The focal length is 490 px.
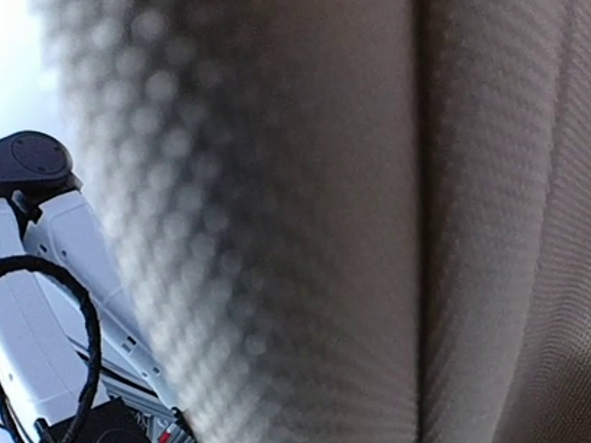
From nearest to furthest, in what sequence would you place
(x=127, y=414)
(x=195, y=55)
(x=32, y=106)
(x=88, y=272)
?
(x=195, y=55) < (x=127, y=414) < (x=88, y=272) < (x=32, y=106)

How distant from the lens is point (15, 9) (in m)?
0.43

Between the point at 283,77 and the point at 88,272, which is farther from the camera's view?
the point at 88,272

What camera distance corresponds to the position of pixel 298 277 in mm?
44

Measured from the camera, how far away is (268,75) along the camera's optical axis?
0.125 feet

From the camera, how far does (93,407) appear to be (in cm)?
26.4

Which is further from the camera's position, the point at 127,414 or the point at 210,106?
the point at 127,414

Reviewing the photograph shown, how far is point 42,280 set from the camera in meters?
0.33

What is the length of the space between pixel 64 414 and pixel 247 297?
27.1 centimetres

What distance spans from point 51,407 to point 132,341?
110 millimetres

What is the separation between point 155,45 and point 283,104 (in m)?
0.01

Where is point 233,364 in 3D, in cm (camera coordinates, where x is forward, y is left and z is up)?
(4.7, 0.6, -1.4)

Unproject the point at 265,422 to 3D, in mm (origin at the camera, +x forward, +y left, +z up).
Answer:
(49, 4, -21)

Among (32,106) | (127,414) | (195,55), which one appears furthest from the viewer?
(32,106)

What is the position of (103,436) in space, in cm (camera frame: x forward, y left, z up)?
(24.3, 11.0, -11.7)

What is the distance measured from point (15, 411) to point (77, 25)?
0.994 feet

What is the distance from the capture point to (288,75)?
3.9cm

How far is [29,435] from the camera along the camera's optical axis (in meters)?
0.25

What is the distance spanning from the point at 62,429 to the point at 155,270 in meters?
0.26

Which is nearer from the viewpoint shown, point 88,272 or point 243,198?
point 243,198

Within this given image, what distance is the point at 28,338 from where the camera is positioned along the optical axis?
28.0 centimetres

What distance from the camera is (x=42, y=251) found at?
35.7 cm

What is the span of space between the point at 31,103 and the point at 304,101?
545mm
